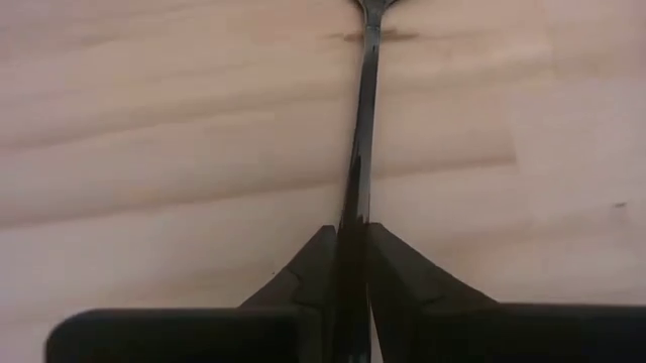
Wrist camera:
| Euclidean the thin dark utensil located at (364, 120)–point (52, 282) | 10.2 centimetres |
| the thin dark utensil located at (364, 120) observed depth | 10.0 centimetres |
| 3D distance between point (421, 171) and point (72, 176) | 10.3 centimetres |
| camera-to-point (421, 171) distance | 9.9 centimetres |
